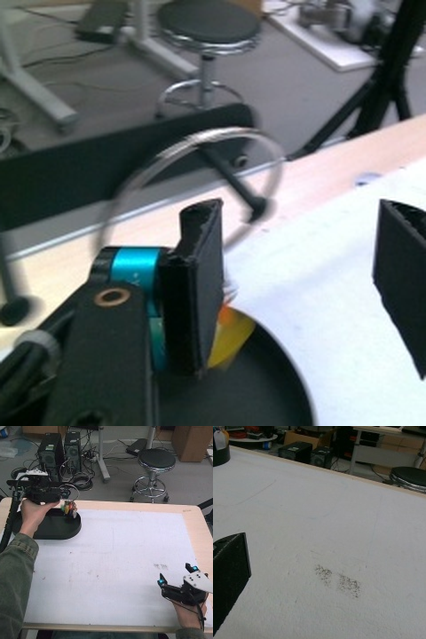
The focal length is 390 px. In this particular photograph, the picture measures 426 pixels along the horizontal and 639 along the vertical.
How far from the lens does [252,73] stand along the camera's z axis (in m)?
1.918

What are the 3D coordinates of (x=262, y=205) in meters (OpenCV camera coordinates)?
(0.015, -0.002, 0.115)

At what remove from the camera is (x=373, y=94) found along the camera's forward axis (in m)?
1.330

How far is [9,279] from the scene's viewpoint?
3.88 inches

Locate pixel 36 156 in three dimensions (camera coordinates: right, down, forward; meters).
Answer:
(-0.048, -0.015, 0.113)

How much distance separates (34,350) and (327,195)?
0.382 metres

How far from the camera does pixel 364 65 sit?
206.6 cm

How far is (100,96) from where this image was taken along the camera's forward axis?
1.645 meters

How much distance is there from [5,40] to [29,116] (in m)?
0.288

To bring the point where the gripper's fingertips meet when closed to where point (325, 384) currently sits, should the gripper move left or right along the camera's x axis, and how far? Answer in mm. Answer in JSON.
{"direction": "right", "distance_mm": 55}

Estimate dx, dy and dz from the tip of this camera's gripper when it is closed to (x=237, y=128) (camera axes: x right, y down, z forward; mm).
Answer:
(-15, -38, 29)

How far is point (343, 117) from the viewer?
54.38 inches

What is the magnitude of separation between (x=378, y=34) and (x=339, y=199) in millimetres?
2132

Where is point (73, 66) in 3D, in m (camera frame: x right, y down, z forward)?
(-0.607, -0.648, 1.790)

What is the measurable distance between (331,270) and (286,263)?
4.0 cm

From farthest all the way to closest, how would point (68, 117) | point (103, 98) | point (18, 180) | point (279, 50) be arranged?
1. point (279, 50)
2. point (103, 98)
3. point (68, 117)
4. point (18, 180)

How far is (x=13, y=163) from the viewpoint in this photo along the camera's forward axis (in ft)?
0.363

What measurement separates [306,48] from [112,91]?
115.2 centimetres

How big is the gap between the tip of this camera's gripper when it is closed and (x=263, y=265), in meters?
0.220

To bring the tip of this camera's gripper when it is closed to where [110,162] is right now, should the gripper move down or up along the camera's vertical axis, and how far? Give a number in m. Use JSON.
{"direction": "up", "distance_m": 0.023}

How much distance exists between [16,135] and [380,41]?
1906 mm

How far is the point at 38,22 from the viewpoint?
205.0 centimetres

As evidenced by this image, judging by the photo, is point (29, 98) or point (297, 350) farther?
point (29, 98)

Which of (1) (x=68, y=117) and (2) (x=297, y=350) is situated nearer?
(2) (x=297, y=350)

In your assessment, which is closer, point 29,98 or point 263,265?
point 263,265

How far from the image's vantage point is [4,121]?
1461 mm

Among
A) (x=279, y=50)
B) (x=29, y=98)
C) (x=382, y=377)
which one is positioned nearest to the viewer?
(x=382, y=377)
